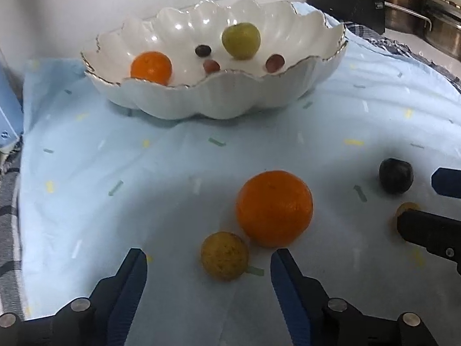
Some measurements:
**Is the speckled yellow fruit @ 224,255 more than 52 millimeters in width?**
No

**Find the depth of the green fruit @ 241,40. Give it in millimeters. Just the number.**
282

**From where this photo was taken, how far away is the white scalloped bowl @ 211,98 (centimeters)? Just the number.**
17.8

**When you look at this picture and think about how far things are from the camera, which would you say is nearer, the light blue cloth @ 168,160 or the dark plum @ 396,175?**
dark plum

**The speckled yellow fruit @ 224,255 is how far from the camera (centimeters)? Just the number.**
13.6

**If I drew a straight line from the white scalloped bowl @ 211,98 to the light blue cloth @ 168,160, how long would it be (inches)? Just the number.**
2.4

